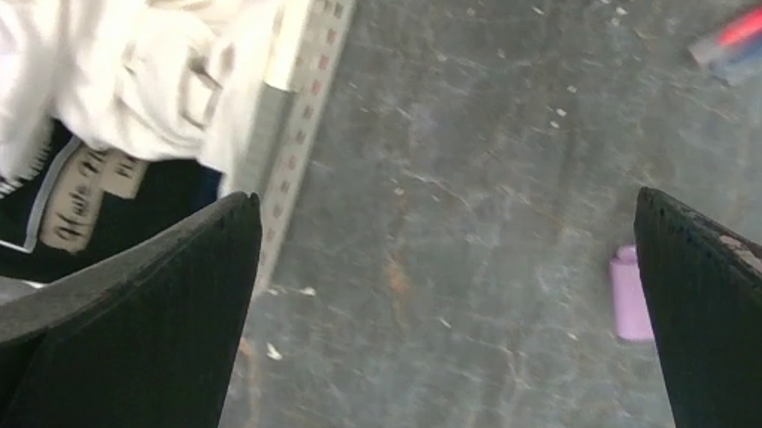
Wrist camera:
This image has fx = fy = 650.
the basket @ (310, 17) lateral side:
Left.
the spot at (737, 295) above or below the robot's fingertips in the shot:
Below.
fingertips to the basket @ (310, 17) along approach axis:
0.159 m.
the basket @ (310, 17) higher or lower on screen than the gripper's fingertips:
Higher.
